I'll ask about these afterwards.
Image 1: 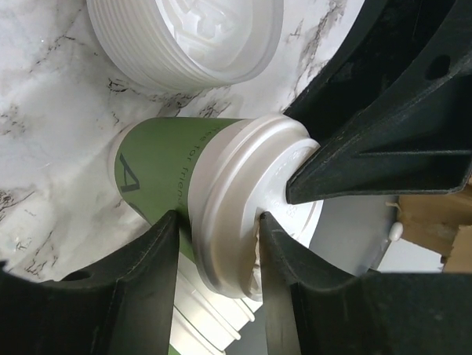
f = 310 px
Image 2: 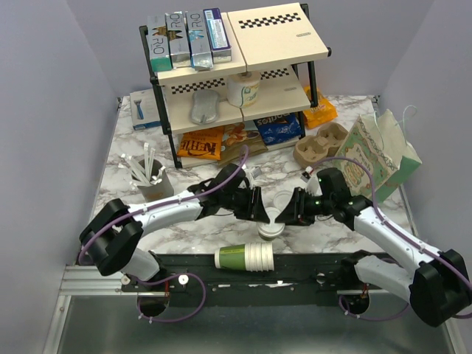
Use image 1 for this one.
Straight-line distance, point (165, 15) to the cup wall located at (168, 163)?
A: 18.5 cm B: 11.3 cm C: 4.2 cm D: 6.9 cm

D

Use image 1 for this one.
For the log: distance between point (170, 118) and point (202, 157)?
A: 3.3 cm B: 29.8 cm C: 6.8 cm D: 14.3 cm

C

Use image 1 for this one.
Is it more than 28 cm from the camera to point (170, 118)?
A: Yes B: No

B

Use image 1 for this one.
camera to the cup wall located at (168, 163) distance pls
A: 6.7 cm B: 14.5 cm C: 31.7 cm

B

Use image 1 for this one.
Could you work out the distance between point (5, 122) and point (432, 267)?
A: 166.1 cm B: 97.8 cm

B

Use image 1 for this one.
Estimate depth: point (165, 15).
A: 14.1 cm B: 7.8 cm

A

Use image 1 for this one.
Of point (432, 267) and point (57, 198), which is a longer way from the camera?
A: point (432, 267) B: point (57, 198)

A

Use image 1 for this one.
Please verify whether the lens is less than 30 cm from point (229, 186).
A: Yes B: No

A

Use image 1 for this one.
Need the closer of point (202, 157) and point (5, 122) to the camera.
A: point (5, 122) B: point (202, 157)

B

